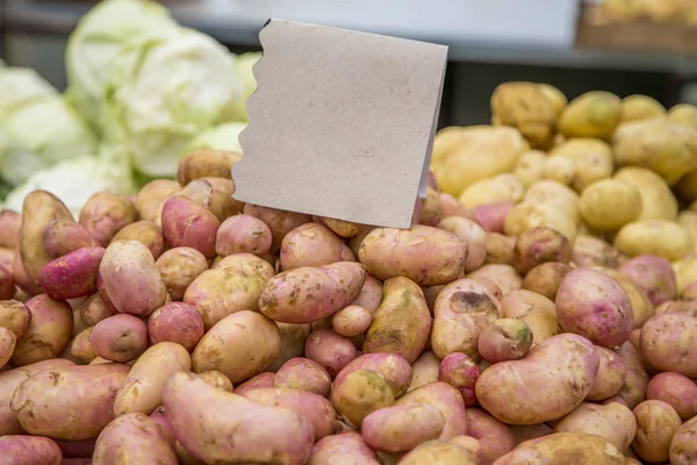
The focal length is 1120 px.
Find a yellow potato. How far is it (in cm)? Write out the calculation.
Location: (610, 205)
Endpoints: (580, 208), (640, 200)
Size in pixels = sqrt((640 - 580)^2 + (208 - 200)^2) = 61 px
Actual size: about 6.4 cm
Depth = focal length * actual size / size in pixels = 1120 * 6.4 / 61 = 117.5 cm
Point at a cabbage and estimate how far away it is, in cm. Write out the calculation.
Location: (169, 97)
Endpoints: (128, 149), (215, 41)
Size in pixels = sqrt((215 - 128)^2 + (149 - 41)^2) = 139 px
Actual size: about 18.8 cm
Depth = focal length * actual size / size in pixels = 1120 * 18.8 / 139 = 151.5 cm
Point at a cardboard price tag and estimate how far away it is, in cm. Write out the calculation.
Location: (339, 124)
Endpoints: (244, 201), (442, 45)
Size in pixels = sqrt((442 - 244)^2 + (201 - 45)^2) = 252 px
Actual size: about 21.3 cm
Depth = focal length * actual size / size in pixels = 1120 * 21.3 / 252 = 94.7 cm
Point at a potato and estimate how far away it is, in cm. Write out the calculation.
Location: (540, 381)
Endpoints: (482, 406), (598, 357)
Size in pixels = sqrt((598 - 482)^2 + (406 - 357)^2) = 126 px
Actual size: about 9.5 cm
Depth = focal length * actual size / size in pixels = 1120 * 9.5 / 126 = 84.4 cm
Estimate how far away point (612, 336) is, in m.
0.902
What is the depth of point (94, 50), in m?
1.691
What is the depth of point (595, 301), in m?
0.898
